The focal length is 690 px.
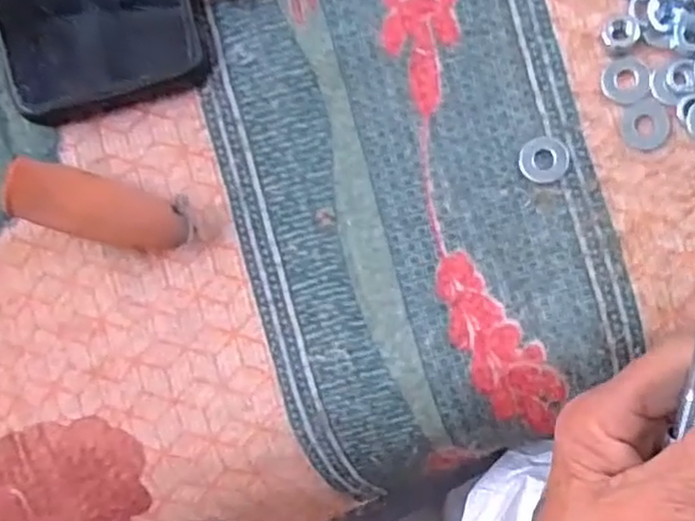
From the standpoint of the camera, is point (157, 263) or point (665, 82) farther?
point (157, 263)

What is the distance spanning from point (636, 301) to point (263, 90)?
16.7 cm

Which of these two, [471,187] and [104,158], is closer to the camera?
[471,187]

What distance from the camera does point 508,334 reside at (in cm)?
25.3

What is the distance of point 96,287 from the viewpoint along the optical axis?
295mm

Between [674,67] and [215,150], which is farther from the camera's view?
[215,150]

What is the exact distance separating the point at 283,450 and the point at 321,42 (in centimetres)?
16.1

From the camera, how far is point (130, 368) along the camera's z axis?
285 mm

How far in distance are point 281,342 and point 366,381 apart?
0.121ft

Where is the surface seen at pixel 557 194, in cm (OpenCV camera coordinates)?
(8.1, -2.5, 26.1)

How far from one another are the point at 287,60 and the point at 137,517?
0.194 m

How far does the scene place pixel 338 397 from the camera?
26.5cm

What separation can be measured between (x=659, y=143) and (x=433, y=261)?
0.320ft

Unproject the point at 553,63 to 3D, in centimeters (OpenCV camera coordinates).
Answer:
(8.2, -7.6, 27.3)

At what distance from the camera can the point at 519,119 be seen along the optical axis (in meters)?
0.272

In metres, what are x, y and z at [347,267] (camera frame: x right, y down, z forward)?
(0.001, 0.004, 0.275)

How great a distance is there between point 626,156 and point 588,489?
129 mm

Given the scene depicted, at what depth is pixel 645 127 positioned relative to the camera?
0.259 m

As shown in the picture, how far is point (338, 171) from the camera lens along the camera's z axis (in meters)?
0.284

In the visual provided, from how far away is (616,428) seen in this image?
0.211 meters

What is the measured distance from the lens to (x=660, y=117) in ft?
0.844
